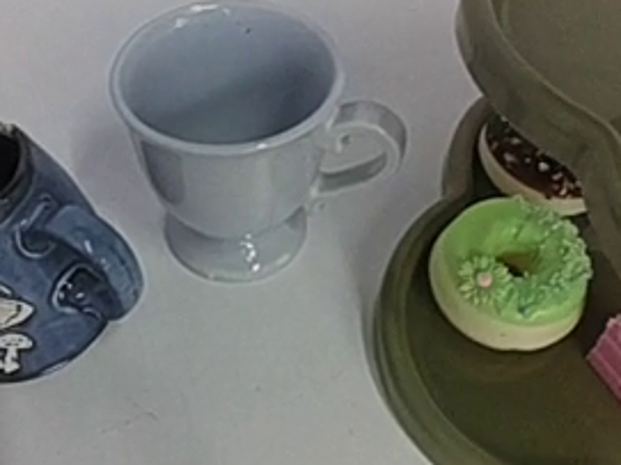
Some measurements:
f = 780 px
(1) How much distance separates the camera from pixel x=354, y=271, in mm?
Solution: 345 mm
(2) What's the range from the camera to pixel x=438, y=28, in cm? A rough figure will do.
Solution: 45 cm
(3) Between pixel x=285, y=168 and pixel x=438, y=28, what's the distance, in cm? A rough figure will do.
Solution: 22 cm
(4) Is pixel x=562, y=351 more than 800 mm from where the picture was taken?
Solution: no
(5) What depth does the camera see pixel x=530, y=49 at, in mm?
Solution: 239 mm
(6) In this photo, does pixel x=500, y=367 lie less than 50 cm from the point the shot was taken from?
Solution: yes
